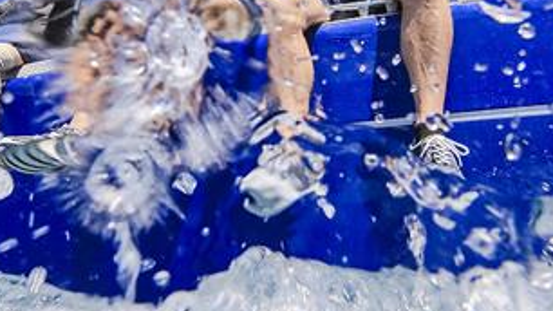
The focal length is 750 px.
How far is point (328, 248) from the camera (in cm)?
202.0
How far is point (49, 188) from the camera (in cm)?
240.0
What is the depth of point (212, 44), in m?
2.300
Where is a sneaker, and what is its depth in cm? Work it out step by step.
Location: (282, 167)
Edges: (261, 217), (300, 120)
Size in the image = √((300 - 261)² + (217 - 120)²) = 105 px
True size ≈ 29.1 cm
Depth = focal length · true size / size in the image = 750 · 29.1 / 105 = 207.9 cm
